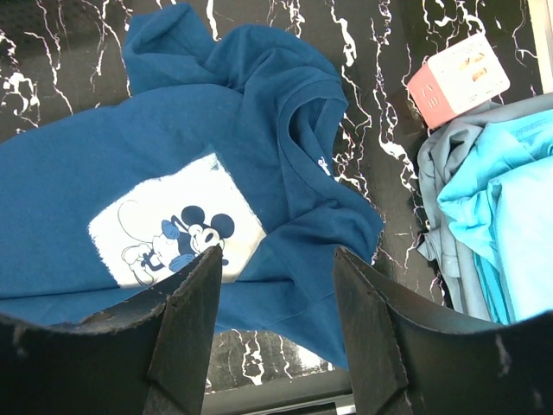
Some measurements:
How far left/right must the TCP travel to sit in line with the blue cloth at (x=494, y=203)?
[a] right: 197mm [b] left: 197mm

a

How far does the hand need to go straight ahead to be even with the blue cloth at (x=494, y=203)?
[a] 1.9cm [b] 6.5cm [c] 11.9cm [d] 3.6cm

c

